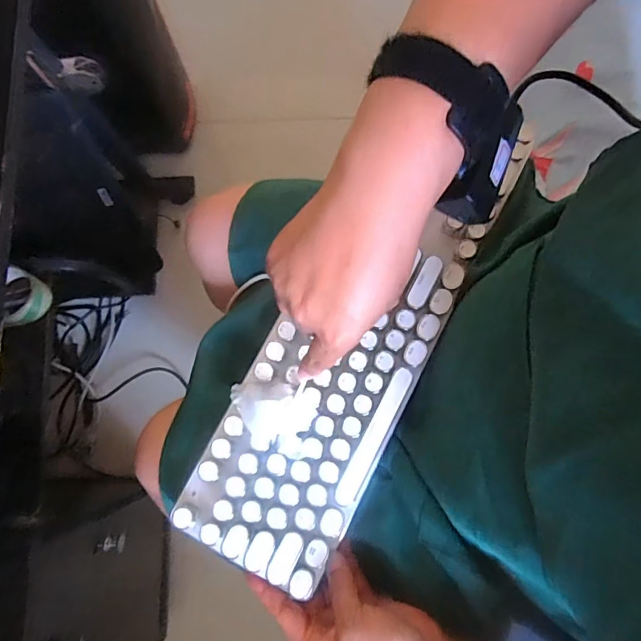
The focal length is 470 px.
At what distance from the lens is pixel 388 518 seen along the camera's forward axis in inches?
14.26

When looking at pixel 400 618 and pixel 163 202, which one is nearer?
pixel 400 618

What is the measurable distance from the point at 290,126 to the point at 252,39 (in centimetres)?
133.5

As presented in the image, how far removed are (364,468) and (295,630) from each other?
12.0cm

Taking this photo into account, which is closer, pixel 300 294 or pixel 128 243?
pixel 300 294

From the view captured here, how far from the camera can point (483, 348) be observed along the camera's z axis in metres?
0.339

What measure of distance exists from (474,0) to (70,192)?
0.754 m

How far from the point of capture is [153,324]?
3.266 ft

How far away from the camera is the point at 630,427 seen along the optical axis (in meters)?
0.201

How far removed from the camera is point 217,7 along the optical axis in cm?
192.9

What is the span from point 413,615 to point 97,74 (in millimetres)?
761

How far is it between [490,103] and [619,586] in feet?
0.722

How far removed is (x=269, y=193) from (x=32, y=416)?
74.2 cm

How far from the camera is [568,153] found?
2.341 ft

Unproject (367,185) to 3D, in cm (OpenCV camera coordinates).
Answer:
(2.4, -6.9, 24.0)

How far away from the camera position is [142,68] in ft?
2.954

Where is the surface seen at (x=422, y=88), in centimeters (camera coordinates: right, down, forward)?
(4.8, -11.0, 22.4)

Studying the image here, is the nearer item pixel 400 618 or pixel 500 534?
pixel 500 534

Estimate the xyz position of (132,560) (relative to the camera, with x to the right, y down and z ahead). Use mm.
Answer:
(-311, 398, 784)

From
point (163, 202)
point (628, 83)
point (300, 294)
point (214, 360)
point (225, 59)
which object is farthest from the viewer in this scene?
point (225, 59)

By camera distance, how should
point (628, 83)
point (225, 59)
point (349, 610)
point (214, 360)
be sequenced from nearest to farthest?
point (349, 610) < point (214, 360) < point (628, 83) < point (225, 59)

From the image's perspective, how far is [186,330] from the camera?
39.75 inches

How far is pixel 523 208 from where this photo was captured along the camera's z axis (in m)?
0.429
